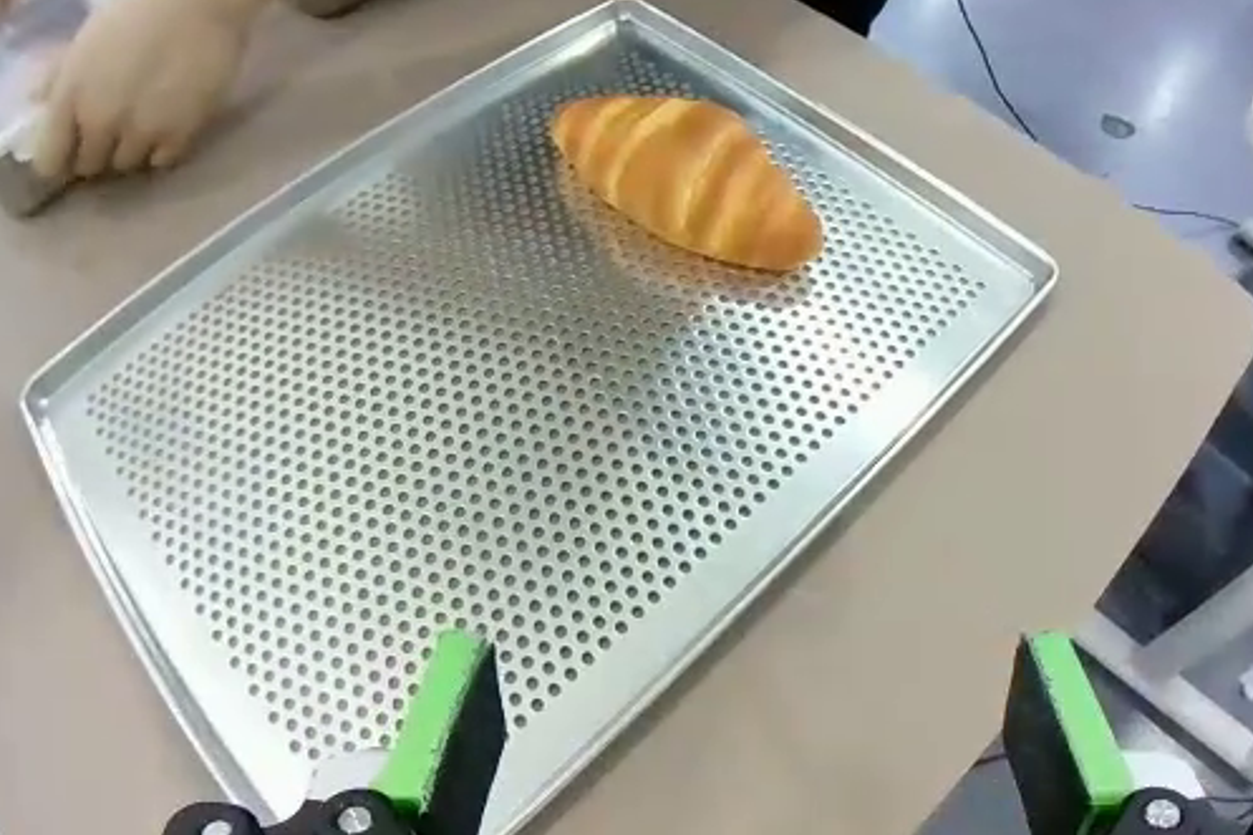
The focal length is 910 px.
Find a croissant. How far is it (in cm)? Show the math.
Pixel: (676, 162)
Endpoints: (661, 235), (724, 109)
Size in the image = √((724 − 661)² + (235 − 109)²) = 141 px
Actual size ≈ 6.4 cm
Depth = focal length × actual size / size in the image = 910 × 6.4 / 141 = 41.3 cm
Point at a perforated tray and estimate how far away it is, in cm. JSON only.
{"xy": [429, 399], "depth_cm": 36.2}
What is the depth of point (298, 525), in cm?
32.7
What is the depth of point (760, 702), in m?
0.307
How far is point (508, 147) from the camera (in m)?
0.445
